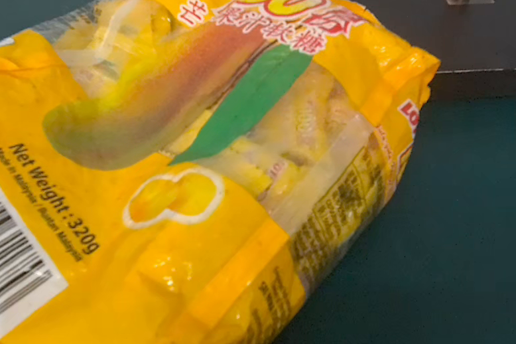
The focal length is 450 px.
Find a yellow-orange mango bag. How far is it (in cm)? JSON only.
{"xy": [136, 170], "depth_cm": 14.2}
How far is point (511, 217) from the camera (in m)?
0.199
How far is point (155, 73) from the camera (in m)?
0.174
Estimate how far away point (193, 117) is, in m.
0.154
